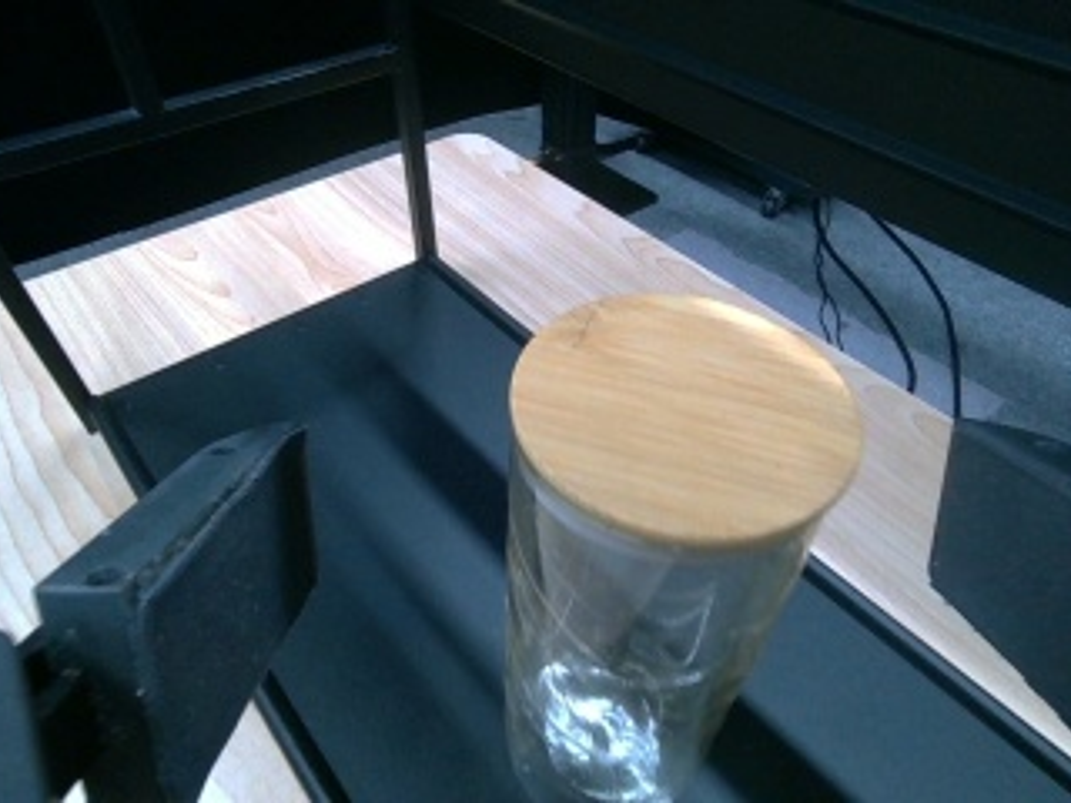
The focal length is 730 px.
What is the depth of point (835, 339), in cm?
140.6
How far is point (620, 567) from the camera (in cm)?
12.9
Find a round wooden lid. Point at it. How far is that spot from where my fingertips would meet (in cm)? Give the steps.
Where the fingertips would meet: pixel (608, 457), depth ≈ 11.2 cm
Round wooden lid: pixel (687, 426), depth ≈ 13.5 cm
Forward = object depth - fingertip depth = 13.5 - 11.2 = 2.3 cm
Right of the fingertips ≈ 1.7 cm
Down from the fingertips ≈ -0.4 cm
Total distance = √(forward² + right² + down²) = √(2.3² + 1.7² + (-0.4)²) = 2.9 cm
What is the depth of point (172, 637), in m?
0.064
